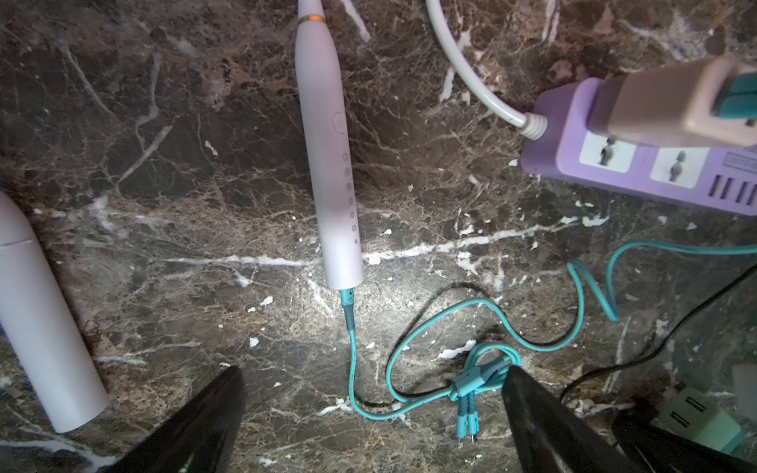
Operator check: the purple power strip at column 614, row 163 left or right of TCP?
Right.
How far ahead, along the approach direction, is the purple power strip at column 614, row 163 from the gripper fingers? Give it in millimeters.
91 millimeters.
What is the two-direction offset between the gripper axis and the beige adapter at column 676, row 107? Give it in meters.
0.12 meters to the right, then 0.08 meters up.
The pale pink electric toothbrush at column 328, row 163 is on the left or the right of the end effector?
Left.
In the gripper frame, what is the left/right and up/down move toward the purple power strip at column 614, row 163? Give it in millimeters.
141 millimeters to the right, then 50 millimeters up.
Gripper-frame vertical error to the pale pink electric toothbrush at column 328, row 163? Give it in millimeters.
53 millimeters up.
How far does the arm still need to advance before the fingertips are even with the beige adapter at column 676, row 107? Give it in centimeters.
5 centimeters.
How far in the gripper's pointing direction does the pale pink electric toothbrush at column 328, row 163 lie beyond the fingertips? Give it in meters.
0.08 meters.
